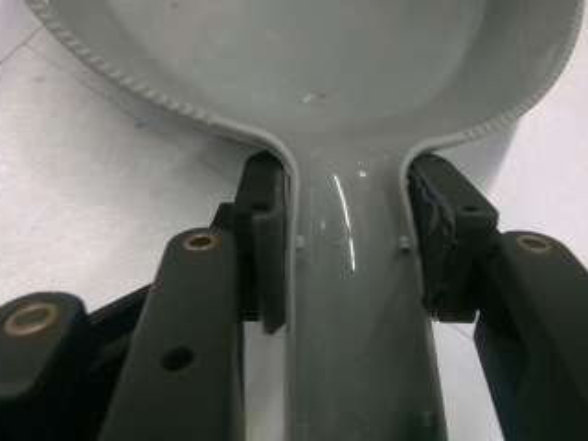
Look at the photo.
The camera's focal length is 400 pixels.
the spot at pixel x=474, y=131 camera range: 10.2 cm
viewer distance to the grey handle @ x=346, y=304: 8.6 cm
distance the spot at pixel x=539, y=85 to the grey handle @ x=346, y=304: 8.1 cm
